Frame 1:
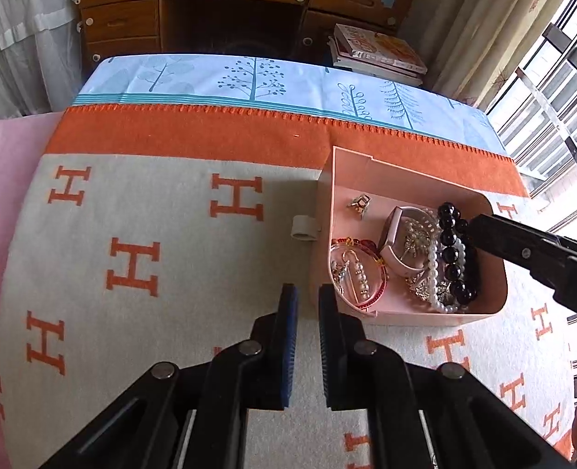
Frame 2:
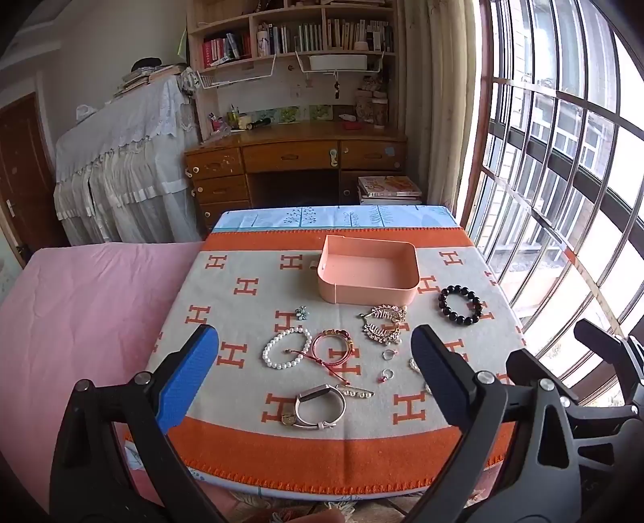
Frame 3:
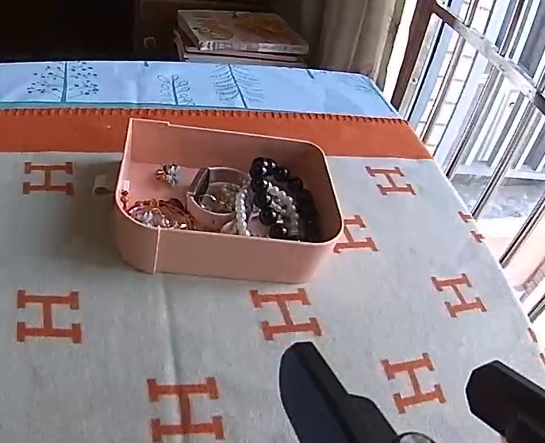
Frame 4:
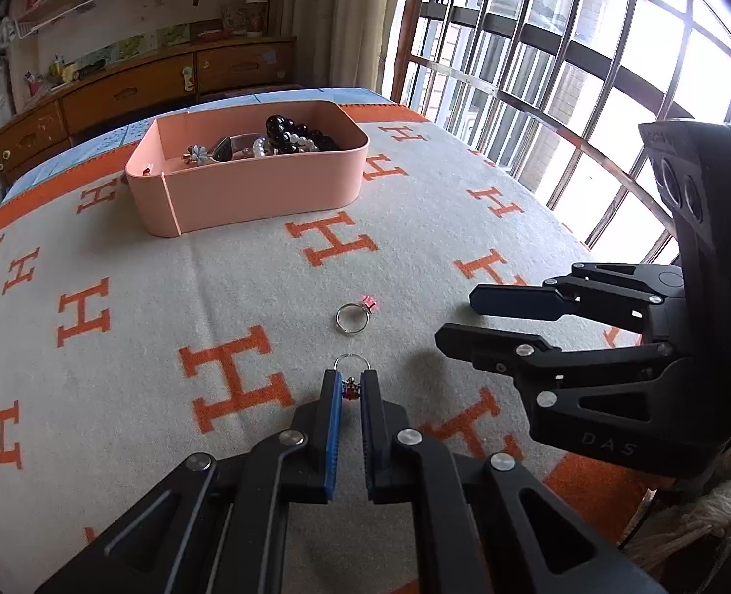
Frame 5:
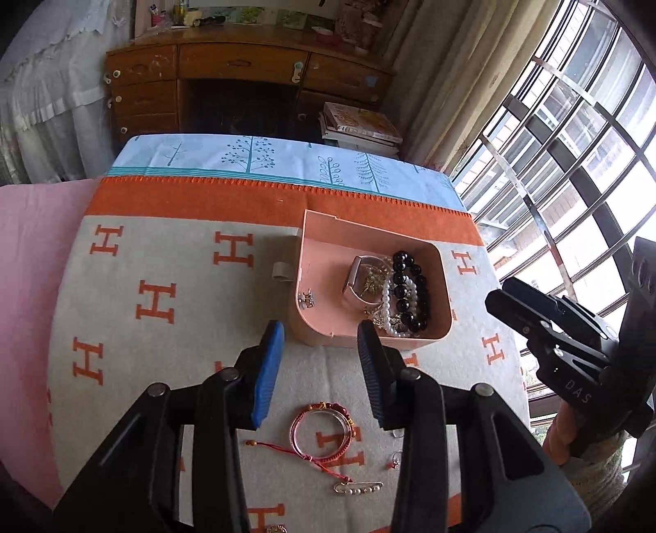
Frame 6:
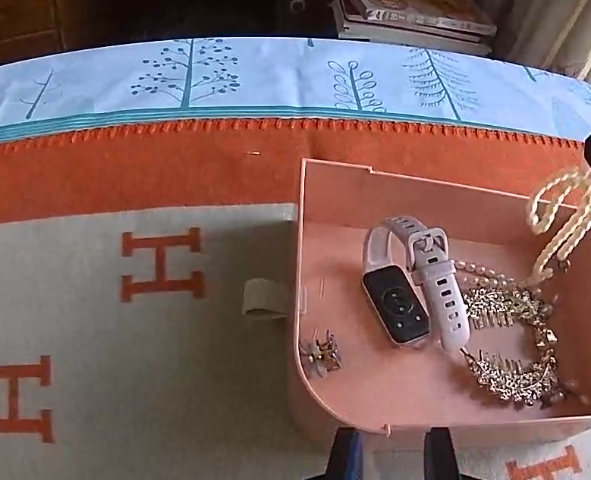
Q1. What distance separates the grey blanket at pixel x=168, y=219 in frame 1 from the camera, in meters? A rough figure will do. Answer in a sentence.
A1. The estimated depth of the grey blanket at pixel x=168, y=219 in frame 1 from the camera is 0.23 m.

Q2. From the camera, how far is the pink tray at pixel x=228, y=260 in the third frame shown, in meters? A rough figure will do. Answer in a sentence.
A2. The distance from the camera to the pink tray at pixel x=228, y=260 in the third frame shown comes out to 0.36 m.

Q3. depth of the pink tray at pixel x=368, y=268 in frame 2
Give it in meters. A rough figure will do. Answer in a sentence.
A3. The depth of the pink tray at pixel x=368, y=268 in frame 2 is 0.49 m.

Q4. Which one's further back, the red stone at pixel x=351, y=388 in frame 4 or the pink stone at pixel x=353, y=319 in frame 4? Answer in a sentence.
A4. Comparing the pink stone at pixel x=353, y=319 in frame 4 and the red stone at pixel x=351, y=388 in frame 4, the more distant object is the pink stone.

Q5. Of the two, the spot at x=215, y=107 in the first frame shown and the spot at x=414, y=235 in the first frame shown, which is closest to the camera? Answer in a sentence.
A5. In the depth comparison of the spot at x=215, y=107 in the first frame shown and the spot at x=414, y=235 in the first frame shown, the closer one is the spot at x=414, y=235 in the first frame shown.

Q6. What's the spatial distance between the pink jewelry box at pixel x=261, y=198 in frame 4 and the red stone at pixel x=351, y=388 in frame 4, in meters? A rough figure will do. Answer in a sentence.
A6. The distance from the pink jewelry box at pixel x=261, y=198 in frame 4 to the red stone at pixel x=351, y=388 in frame 4 is 0.13 m.

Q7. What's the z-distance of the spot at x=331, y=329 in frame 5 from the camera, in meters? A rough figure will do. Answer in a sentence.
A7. Seen from the camera, the spot at x=331, y=329 in frame 5 lies at a depth of 0.26 m.

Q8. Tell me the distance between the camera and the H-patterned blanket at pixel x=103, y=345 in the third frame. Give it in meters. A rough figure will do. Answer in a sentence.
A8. The scene depth at the H-patterned blanket at pixel x=103, y=345 in the third frame is 0.31 m.

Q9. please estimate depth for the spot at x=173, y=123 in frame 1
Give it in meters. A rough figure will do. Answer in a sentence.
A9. The spot at x=173, y=123 in frame 1 has a depth from the camera of 0.27 m.

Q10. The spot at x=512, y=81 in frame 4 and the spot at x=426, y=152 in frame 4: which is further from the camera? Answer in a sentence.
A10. Given the spot at x=512, y=81 in frame 4 and the spot at x=426, y=152 in frame 4, the farther one from the lens is the spot at x=512, y=81 in frame 4.

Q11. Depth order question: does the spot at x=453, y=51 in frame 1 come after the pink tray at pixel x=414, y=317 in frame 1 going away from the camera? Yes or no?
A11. Yes

